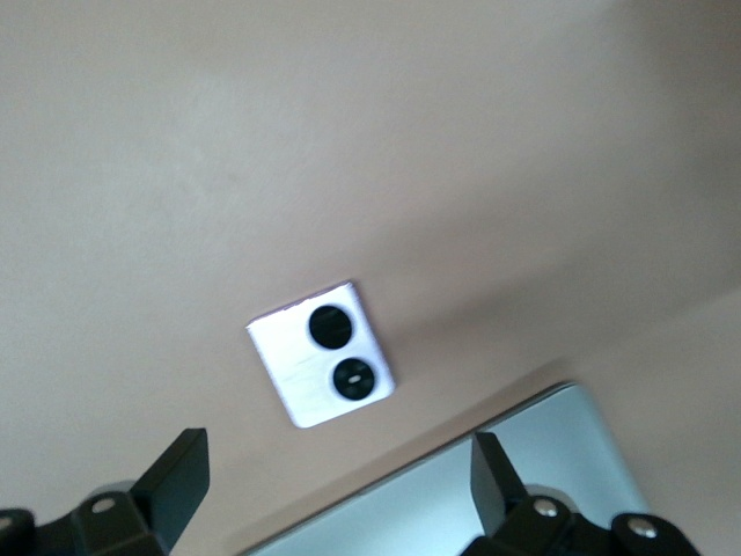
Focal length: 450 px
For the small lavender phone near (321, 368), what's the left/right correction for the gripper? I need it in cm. 2.4 centimeters left
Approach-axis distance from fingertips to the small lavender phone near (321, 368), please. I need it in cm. 14.9 centimeters
